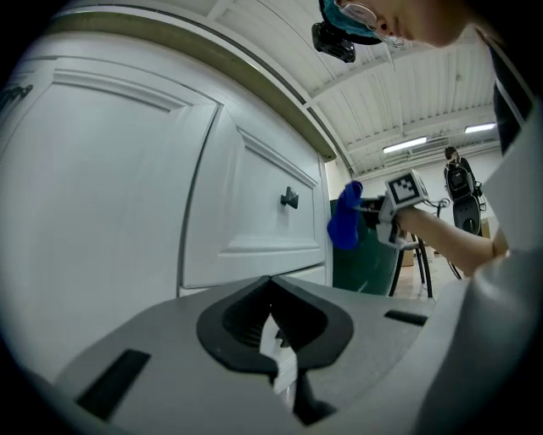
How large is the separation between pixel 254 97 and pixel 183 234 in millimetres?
271

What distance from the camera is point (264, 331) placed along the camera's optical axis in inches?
5.51

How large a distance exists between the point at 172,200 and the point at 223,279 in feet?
0.288

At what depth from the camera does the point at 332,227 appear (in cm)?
32.1

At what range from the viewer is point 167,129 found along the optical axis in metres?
0.092

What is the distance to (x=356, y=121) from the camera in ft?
7.361

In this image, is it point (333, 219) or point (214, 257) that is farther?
point (333, 219)

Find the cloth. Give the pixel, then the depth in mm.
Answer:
(343,219), 307 mm

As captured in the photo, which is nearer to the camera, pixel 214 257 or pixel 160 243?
pixel 160 243

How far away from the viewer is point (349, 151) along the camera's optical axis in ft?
10.161

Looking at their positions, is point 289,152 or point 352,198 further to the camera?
point 352,198

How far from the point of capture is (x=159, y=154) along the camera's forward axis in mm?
86

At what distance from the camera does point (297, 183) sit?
0.255 meters

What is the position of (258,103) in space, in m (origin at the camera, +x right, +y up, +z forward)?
(-0.028, 0.220, 0.204)

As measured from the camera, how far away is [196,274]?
0.318 ft

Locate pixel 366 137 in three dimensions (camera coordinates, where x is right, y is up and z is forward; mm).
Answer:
(2507, 2102, 2675)

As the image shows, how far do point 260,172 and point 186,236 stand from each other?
131 mm

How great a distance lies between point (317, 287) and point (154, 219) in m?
0.136
